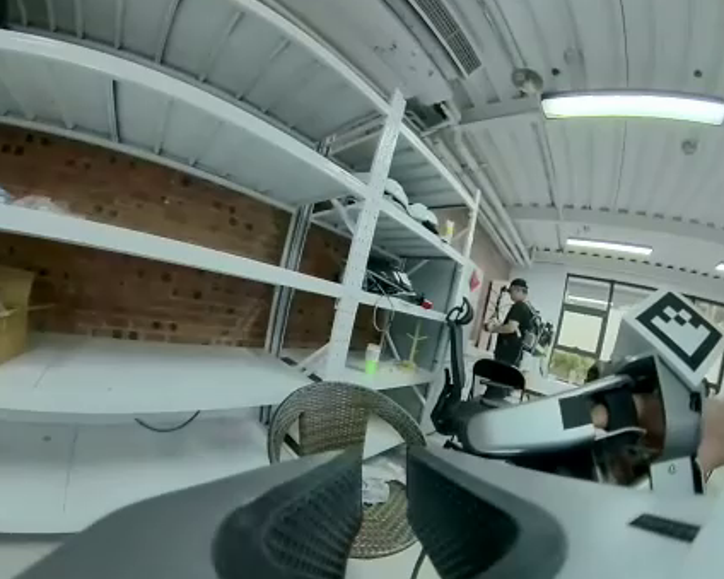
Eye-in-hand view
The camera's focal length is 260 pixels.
i need the depth for the clothes near (376, 489)
Report lengths in m. Roughly is fine. Just the number.
0.7
Would you say the point at (581, 303) is behind the point at (386, 376), depth-wise, from the camera's view?
Yes.
Work out how far the point at (458, 514) is from the clothes near (376, 489). Report lengths in m. Roughly is fine. Just the number.
0.8
Between the point at (449, 415) and the point at (458, 514), what's closest to the camera?
point at (458, 514)
Quick check: how far is the point at (386, 376) from the point at (581, 303) in m? Roughly is fine. Just the number.
4.8
The point at (494, 118) is it farther from camera than the point at (487, 265)?
No.
dist the point at (494, 118) to the point at (487, 265) in m? Roughly is fine. Just the number.
2.6
From the point at (405, 168), how far is the point at (449, 415) in m? Roughly is fine. Just the number.
1.5
